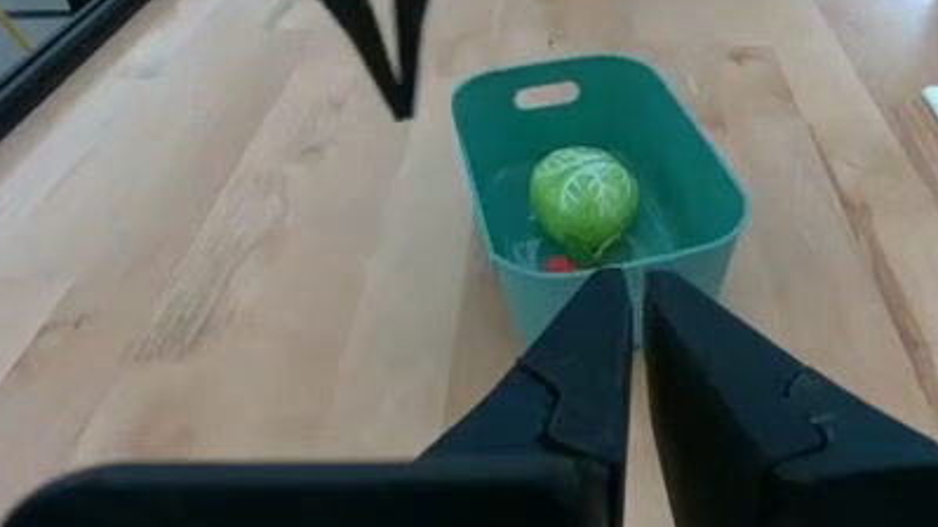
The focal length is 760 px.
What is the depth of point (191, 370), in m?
0.31
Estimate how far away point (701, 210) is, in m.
0.32
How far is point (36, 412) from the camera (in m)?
0.29
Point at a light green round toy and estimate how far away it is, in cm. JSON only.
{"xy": [581, 184], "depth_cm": 32.7}
